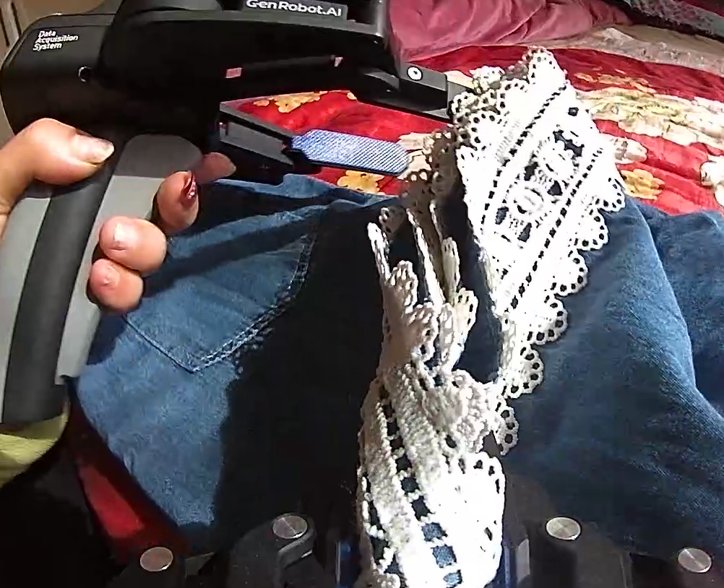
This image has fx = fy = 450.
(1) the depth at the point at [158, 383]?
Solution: 17.7 centimeters
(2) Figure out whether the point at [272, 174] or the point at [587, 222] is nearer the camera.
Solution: The point at [587, 222]
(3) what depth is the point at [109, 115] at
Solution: 11.3 centimeters
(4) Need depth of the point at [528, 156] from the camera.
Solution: 12.7 centimeters
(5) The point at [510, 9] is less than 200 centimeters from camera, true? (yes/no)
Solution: Yes
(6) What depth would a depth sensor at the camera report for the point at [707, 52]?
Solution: 74.0 centimeters
